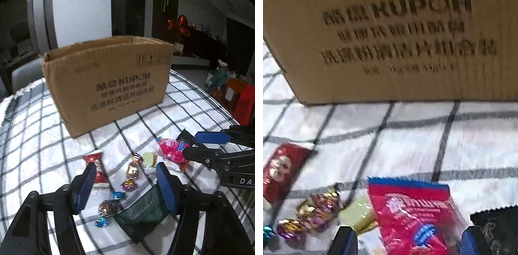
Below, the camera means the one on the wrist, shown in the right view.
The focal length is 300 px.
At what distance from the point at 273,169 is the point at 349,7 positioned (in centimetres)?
13.3

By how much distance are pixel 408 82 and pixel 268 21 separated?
12.4cm

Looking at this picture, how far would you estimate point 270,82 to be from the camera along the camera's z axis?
0.35 m

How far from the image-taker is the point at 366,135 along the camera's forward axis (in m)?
0.25

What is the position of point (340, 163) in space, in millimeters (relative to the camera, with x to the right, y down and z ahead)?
(-40, 28, 233)

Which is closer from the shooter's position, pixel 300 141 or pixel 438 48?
pixel 438 48

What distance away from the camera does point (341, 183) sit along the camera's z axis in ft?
0.72

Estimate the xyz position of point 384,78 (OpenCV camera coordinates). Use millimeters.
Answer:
(-5, -39, 242)

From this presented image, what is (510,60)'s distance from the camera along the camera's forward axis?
197mm

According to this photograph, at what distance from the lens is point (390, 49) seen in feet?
0.71

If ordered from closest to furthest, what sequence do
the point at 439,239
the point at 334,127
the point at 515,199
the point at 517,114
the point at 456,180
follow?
1. the point at 439,239
2. the point at 515,199
3. the point at 456,180
4. the point at 517,114
5. the point at 334,127

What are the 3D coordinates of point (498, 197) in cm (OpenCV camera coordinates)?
(6.8, 4.4, 17.9)

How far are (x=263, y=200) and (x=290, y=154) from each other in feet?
0.14

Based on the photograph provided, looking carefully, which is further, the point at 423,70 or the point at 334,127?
the point at 334,127

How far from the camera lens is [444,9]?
0.18 metres

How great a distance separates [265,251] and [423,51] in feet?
0.61

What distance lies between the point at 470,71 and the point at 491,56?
0.070 ft

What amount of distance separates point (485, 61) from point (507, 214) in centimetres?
10.7

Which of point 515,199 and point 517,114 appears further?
point 517,114

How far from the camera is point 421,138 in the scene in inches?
9.02

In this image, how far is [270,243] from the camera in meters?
0.20

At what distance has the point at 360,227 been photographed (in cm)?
18.2

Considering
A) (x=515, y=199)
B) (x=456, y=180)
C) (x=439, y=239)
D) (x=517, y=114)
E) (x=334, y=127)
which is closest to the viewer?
(x=439, y=239)
